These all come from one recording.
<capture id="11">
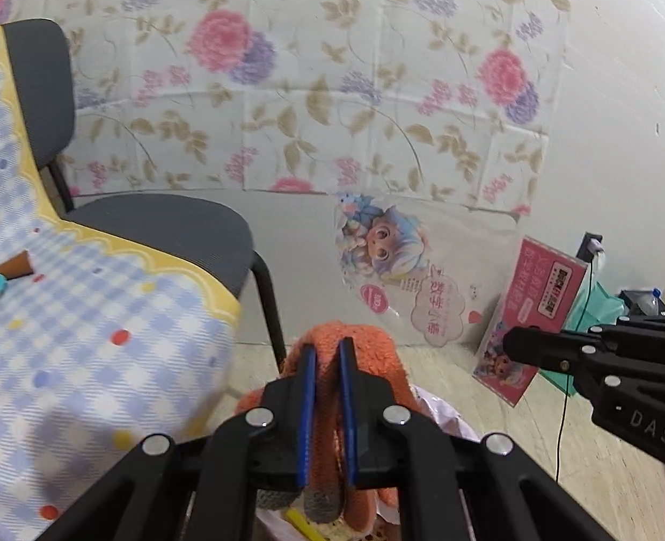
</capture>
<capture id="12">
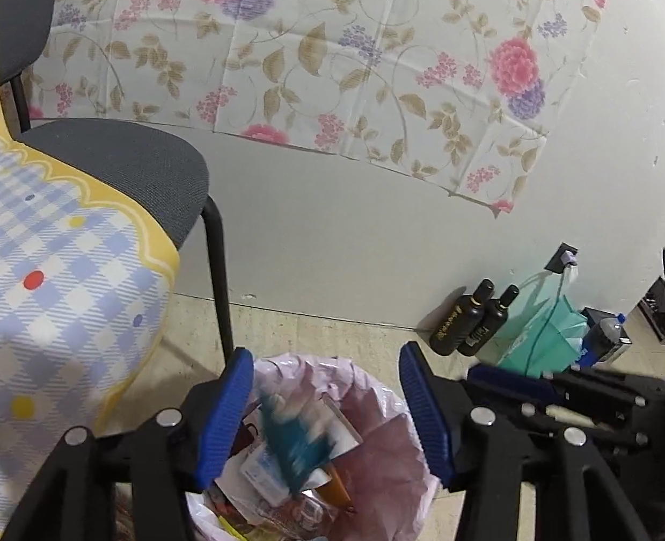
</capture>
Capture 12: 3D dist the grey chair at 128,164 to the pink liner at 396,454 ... 16.7 inches
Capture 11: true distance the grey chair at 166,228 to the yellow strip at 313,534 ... 14.5 inches
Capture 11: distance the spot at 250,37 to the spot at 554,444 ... 42.4 inches
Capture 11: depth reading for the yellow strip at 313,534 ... 10.5 inches
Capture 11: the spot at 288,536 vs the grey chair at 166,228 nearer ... the spot at 288,536
